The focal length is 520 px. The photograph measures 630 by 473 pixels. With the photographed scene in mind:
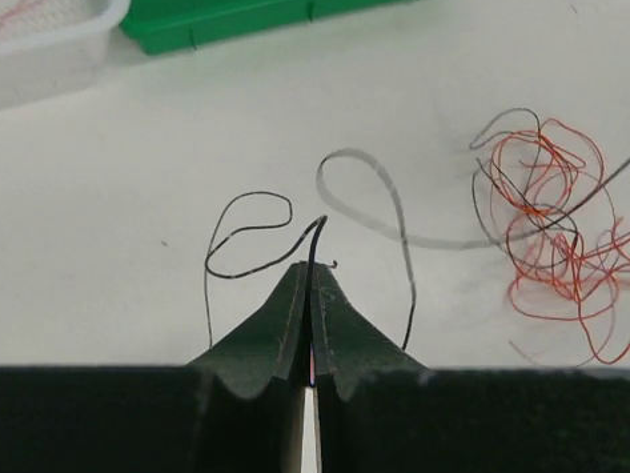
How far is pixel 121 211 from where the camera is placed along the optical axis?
47.2 cm

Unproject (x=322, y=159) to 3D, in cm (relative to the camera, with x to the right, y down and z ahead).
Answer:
(0.8, -7.6, 51.0)

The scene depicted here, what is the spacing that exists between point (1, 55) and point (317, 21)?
30.4cm

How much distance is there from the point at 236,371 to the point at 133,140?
1.501ft

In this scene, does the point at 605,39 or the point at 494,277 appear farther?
the point at 605,39

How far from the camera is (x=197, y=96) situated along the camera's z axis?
0.509 metres

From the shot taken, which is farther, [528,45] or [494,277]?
[528,45]

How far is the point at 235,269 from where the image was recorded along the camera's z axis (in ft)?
1.553

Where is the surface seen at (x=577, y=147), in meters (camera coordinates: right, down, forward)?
(0.281, -0.096, 0.553)

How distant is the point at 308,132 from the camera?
51.5cm

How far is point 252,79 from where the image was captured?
52.1cm

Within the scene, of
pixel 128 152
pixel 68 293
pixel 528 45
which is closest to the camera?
pixel 68 293

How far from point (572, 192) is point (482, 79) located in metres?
0.152

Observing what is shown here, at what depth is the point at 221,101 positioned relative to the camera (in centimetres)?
51.0

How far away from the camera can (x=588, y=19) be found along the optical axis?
0.597 metres

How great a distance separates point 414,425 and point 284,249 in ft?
1.490

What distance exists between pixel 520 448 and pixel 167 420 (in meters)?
0.021

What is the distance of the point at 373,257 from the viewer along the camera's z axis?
49.3 cm

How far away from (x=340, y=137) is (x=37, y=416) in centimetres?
50.0

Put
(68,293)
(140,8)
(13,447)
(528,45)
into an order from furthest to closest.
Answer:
(528,45)
(140,8)
(68,293)
(13,447)

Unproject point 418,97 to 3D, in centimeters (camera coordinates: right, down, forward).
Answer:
(10.9, -14.5, 54.1)

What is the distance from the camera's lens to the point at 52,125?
48.2 centimetres

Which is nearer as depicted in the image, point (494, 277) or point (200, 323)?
point (200, 323)
